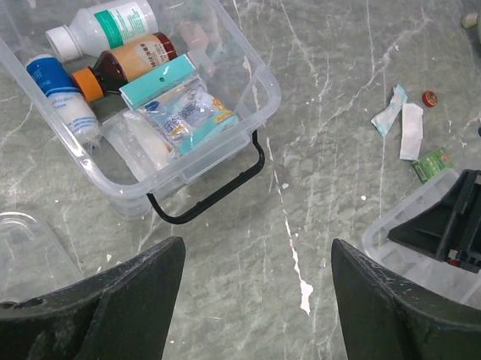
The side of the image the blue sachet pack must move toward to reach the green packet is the right.
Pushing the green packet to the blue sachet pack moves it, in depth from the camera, closer
